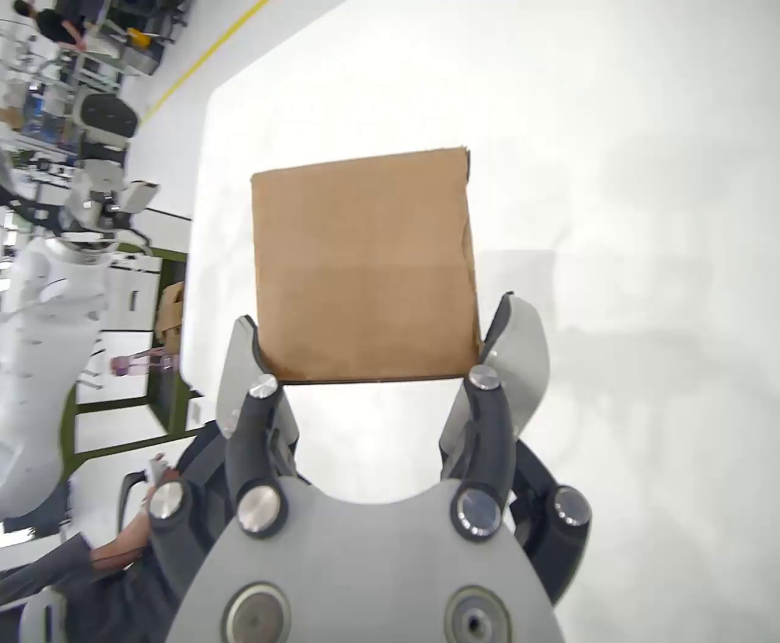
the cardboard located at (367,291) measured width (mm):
78
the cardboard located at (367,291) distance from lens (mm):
103
